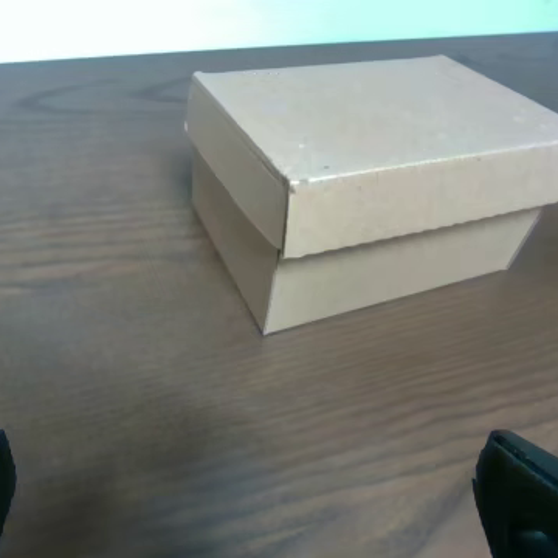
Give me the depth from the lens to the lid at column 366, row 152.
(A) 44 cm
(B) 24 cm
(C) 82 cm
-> (B) 24 cm
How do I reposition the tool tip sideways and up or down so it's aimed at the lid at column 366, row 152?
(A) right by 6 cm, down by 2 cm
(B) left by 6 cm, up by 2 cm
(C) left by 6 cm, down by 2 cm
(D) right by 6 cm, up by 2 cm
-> (D) right by 6 cm, up by 2 cm
